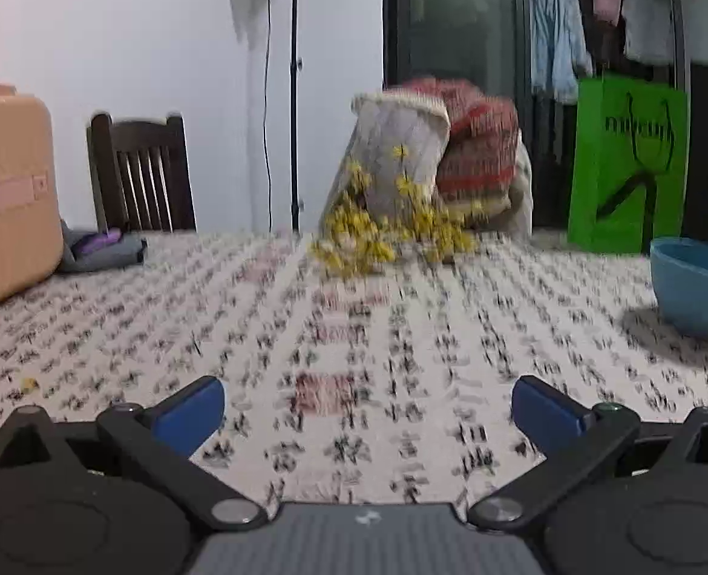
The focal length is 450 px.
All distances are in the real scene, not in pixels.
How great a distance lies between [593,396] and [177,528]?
296mm

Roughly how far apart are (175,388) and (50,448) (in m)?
0.238

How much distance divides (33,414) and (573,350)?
14.32 inches

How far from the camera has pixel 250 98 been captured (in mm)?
1795

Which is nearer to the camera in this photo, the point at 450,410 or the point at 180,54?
the point at 450,410

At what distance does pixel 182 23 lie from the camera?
1.142 m

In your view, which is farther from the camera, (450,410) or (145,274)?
(145,274)

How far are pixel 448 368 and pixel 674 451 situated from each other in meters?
0.263

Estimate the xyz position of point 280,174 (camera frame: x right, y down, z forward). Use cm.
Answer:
(-31.0, -47.0, 184.2)

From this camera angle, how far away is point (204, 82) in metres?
1.380

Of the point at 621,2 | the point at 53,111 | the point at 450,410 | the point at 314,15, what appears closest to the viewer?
the point at 450,410

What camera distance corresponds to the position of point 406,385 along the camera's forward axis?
0.994 ft

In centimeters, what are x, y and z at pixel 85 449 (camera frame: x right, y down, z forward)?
(-5.8, 3.6, 8.1)

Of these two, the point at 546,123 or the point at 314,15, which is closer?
the point at 314,15

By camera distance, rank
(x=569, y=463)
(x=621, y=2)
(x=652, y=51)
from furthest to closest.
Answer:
(x=652, y=51), (x=621, y=2), (x=569, y=463)

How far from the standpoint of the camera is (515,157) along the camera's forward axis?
3.784 feet

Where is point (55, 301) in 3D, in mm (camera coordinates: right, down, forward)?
(-341, 19, 437)

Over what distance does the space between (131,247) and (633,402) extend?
0.625 metres

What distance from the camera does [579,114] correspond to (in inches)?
24.99

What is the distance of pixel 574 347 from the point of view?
0.346m

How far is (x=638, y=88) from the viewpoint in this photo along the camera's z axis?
21.12 inches

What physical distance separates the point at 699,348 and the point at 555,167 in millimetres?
2731

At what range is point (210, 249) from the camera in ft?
2.134
